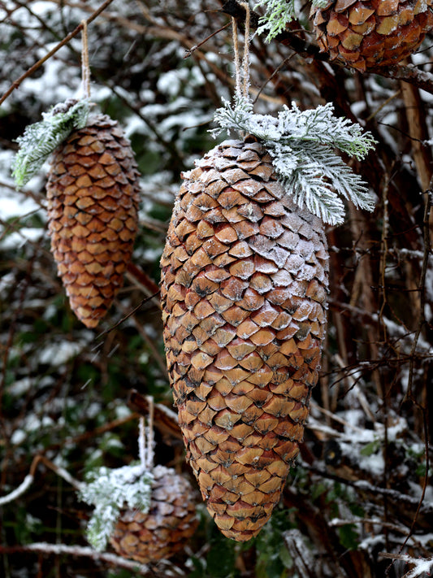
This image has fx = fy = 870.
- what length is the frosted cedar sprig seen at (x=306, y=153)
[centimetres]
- 11.4 centimeters.
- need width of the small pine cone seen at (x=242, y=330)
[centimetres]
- 9.8 centimeters.
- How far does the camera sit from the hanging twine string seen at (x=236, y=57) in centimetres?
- 57.0 centimeters.
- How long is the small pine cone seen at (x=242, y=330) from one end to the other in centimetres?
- 24.5 centimeters.
